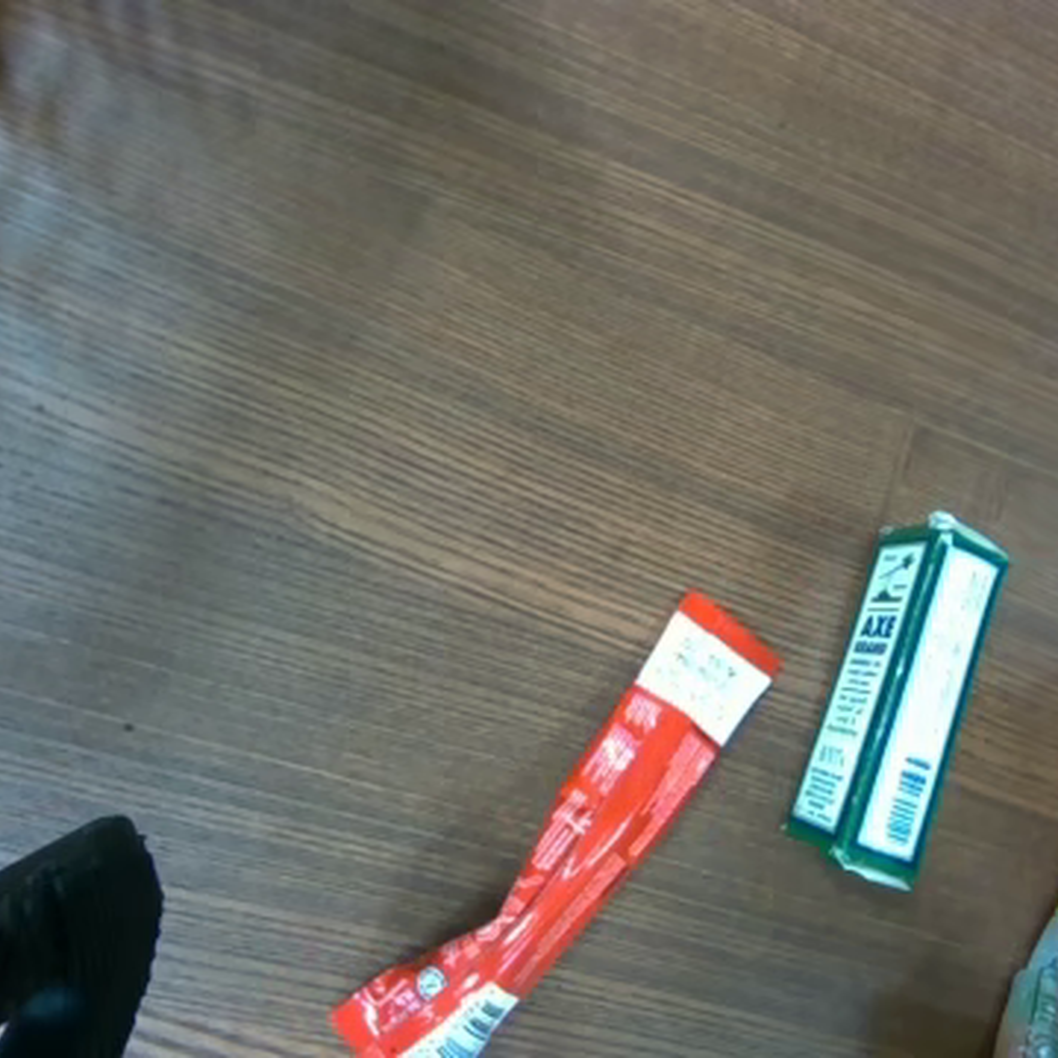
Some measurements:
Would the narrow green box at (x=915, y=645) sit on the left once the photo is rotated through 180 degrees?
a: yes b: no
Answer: a
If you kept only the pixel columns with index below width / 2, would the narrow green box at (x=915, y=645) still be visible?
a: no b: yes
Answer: a
